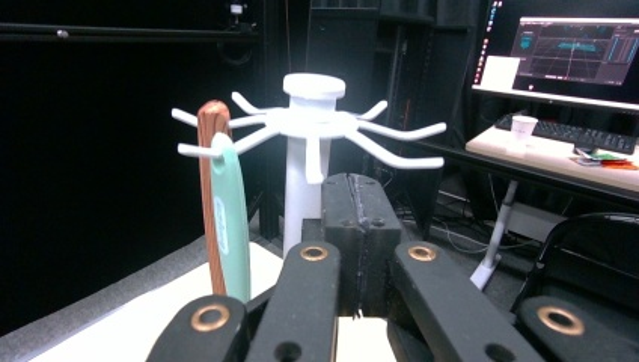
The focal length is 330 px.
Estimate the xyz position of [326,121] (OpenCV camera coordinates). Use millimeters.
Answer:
(3, -25, 133)

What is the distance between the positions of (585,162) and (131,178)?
5.093 feet

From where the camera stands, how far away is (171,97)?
1258mm

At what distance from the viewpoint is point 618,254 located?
737mm

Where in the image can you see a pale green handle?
[229, 227]

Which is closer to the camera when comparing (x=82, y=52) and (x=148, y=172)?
(x=82, y=52)

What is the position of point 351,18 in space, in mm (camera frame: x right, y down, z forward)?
(130, -624, 1248)

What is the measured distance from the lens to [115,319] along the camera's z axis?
554 millimetres

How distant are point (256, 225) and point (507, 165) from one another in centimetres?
128.0

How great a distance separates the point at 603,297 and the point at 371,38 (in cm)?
108.4

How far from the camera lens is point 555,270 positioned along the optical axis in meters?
0.948

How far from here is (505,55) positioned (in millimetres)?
1326

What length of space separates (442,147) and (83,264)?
133.2 centimetres

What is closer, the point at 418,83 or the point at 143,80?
the point at 143,80

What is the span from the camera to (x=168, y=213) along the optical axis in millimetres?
1417

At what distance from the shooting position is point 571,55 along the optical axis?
120.9 cm

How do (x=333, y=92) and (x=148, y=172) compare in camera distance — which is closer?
(x=333, y=92)

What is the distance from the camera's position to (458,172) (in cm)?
216.6
